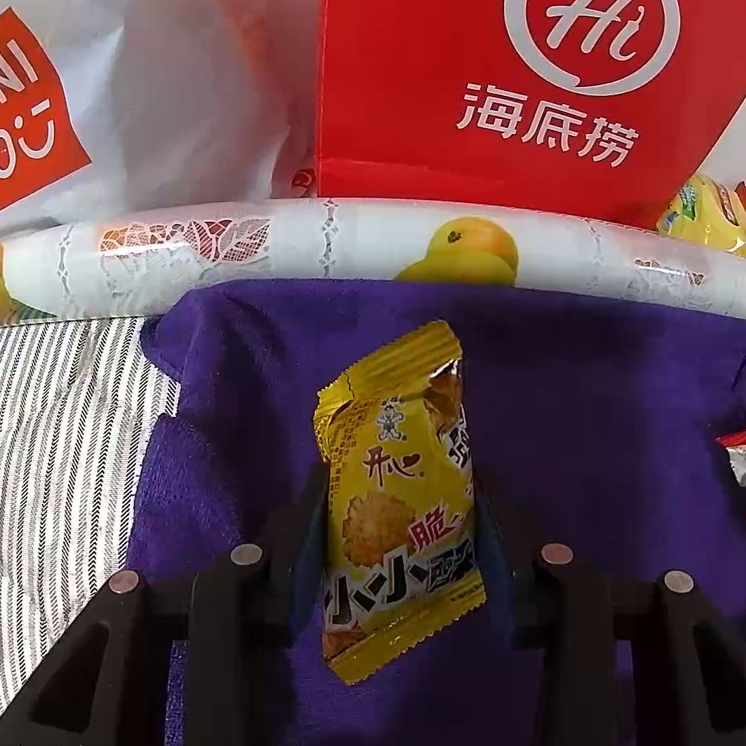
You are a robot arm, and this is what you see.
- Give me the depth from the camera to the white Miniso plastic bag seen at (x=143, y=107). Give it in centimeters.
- Approx. 11.9 centimeters.
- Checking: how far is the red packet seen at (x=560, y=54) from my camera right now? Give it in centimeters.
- Approx. 13.3 centimeters.
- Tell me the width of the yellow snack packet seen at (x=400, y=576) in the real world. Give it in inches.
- Approx. 1.4 inches.
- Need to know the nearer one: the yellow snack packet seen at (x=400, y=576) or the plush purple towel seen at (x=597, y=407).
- The yellow snack packet.
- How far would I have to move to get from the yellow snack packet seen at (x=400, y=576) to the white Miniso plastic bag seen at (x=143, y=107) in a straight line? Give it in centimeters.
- Approx. 18.6 centimeters.
